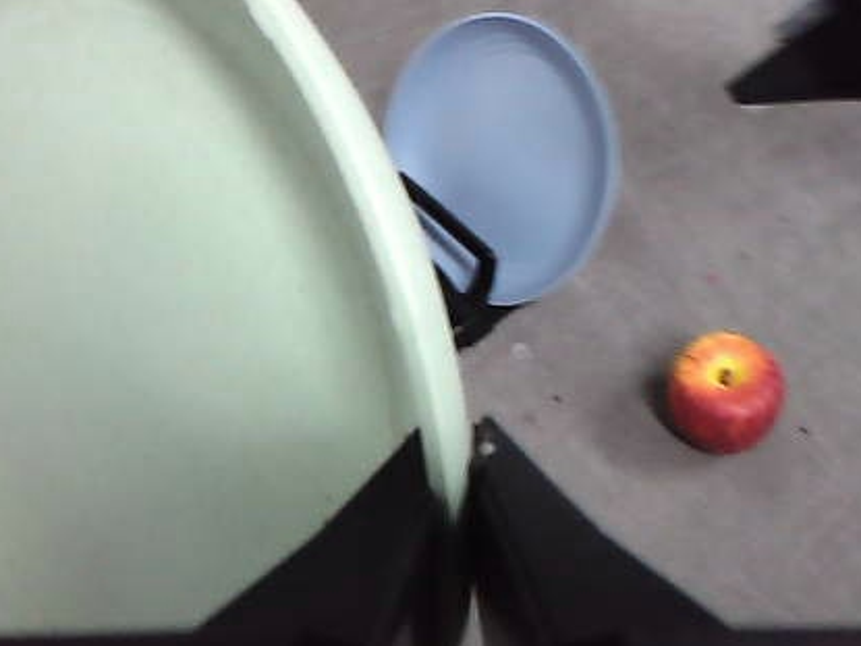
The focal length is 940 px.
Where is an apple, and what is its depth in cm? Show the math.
Position in the image: (725, 383)
Edge pixels: (697, 445), (750, 339)
Size in the image = √((750 - 697)² + (445 - 339)²) = 119 px
Real size ≈ 7.5 cm
Depth = focal length · real size / size in the image = 940 · 7.5 / 119 = 59.2 cm
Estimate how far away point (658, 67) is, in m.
0.853
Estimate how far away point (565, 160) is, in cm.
63.8
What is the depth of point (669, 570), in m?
0.568
